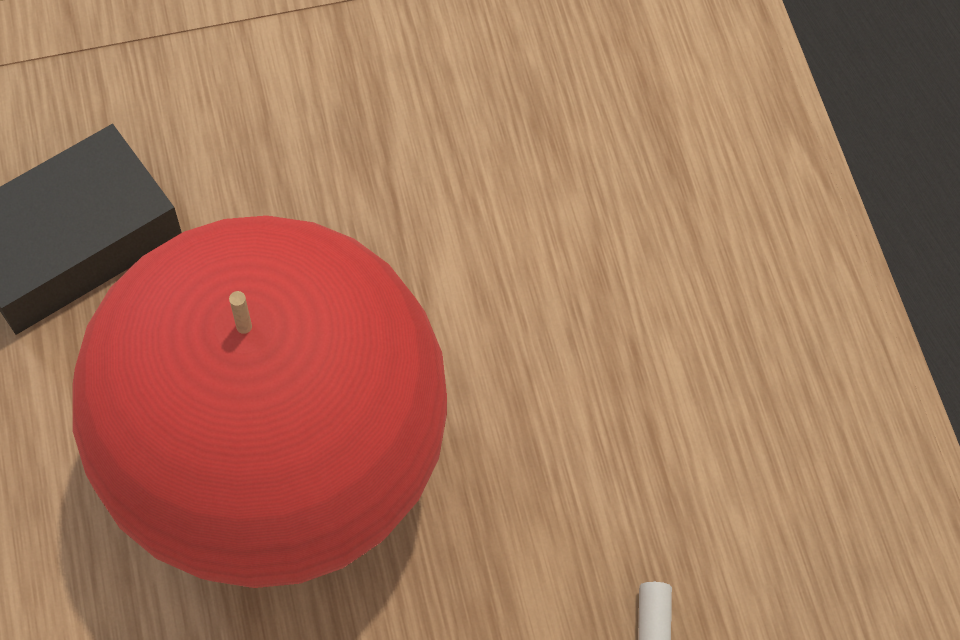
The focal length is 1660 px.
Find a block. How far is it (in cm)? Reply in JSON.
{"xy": [77, 226], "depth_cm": 32.8}
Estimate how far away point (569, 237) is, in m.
0.34
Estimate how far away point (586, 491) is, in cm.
31.9
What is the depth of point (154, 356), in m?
0.27
